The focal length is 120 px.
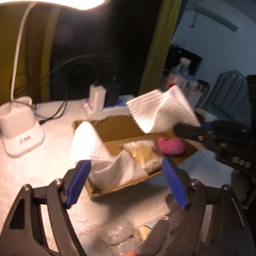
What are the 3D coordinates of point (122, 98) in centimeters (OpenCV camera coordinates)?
(-1.8, -9.7, 39.4)

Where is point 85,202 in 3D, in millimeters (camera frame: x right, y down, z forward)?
(-68, 121, 159)

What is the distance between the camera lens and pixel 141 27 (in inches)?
26.04

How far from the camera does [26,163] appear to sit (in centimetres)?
16.1

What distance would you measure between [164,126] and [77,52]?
0.660 metres

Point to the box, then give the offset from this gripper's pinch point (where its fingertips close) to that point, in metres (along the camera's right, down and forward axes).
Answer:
(118, 128), offset (-0.016, -0.034, 0.124)

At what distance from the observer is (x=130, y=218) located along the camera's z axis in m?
0.158

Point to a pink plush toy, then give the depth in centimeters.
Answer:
(169,145), 26.7 centimeters

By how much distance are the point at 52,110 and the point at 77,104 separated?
8.3 centimetres

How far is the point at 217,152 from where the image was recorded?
97 millimetres

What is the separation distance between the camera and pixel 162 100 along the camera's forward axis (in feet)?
0.440

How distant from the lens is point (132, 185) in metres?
0.208

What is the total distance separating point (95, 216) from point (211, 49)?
239.9cm

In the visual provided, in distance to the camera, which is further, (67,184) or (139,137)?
(139,137)

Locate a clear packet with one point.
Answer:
[142, 153]

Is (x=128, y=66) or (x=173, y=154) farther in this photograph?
(x=128, y=66)

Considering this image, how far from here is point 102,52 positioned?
2.125 ft

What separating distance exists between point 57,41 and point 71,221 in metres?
0.687

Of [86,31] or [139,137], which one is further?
[86,31]

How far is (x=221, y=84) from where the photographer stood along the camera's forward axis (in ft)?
4.997
